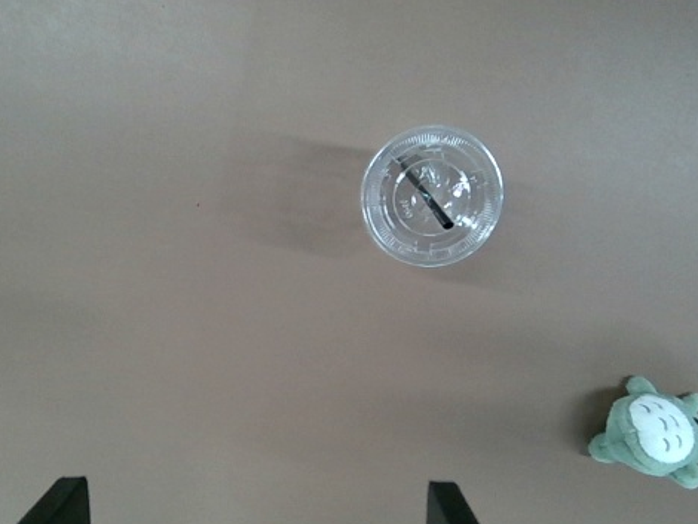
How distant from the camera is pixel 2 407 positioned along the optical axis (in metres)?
0.576

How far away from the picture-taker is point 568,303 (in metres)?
0.573

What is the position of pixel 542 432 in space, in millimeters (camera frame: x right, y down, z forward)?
(198, 176, 599)

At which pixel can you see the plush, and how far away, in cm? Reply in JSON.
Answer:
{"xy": [654, 434], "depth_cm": 53.5}

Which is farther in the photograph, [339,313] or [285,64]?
[339,313]

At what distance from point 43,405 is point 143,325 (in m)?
0.146

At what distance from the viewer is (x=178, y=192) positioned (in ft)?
1.771

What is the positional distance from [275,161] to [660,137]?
1.148 feet

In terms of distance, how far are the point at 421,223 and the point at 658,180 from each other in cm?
27.5

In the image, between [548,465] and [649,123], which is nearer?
[649,123]

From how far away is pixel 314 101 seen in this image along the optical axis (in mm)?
529

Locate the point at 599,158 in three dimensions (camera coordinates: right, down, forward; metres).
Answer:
(0.227, -0.095, 0.548)

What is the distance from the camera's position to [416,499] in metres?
0.610

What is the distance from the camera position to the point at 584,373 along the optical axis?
1.928 feet

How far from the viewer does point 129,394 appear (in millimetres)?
577

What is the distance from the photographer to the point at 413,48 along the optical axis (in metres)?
0.524

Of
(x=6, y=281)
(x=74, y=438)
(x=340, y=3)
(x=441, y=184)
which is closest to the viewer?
(x=441, y=184)

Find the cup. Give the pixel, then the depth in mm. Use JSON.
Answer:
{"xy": [431, 198], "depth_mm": 411}

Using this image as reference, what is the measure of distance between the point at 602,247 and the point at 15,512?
2.233 ft
